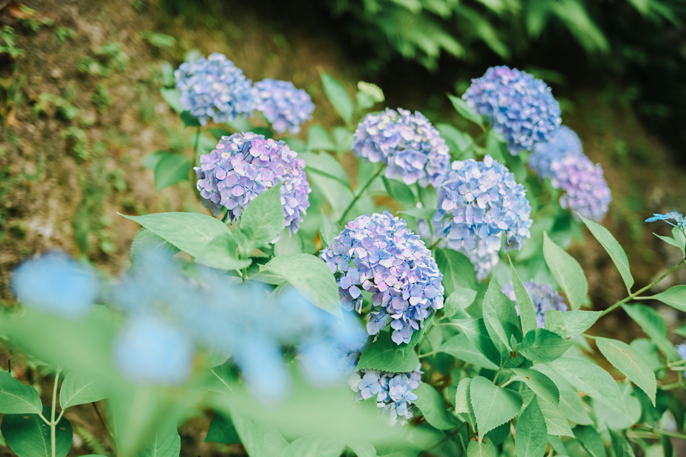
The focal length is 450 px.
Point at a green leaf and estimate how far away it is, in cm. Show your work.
Pixel: (182, 229)
Edge pixels: (121, 215), (229, 231)
Apparent size = √((229 - 121)² + (231 - 215)²) = 109 px
Physical size ≈ 12.5 cm
Distance from the camera = focal length · physical size / apparent size = 450 · 12.5 / 109 = 51.6 cm
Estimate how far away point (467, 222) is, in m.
0.693
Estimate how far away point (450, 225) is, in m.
0.722
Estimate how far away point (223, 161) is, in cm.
62.5
